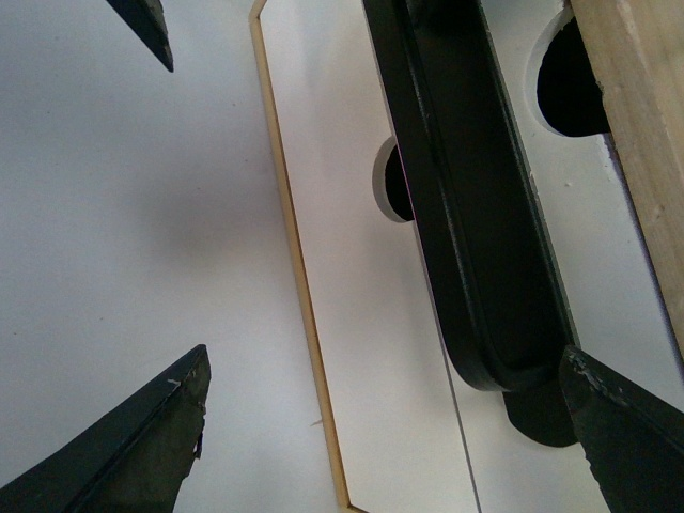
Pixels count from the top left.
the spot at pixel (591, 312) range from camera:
12 cm.
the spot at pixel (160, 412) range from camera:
8 cm.
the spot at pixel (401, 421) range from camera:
20 cm.
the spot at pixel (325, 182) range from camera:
24 cm.
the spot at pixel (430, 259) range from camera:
13 cm.
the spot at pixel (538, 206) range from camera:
13 cm.
